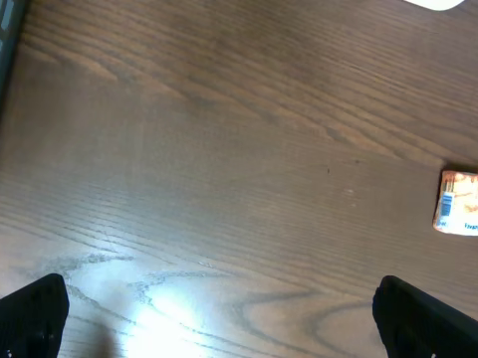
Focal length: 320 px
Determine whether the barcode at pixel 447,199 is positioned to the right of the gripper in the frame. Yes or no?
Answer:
yes
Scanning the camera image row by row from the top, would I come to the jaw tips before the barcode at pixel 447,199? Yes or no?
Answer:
no
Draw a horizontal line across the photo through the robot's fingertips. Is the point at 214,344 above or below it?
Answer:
below
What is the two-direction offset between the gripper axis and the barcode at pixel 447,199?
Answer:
right 28.3 centimeters / down 12.4 centimeters
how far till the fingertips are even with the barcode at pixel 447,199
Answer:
27.4 centimeters
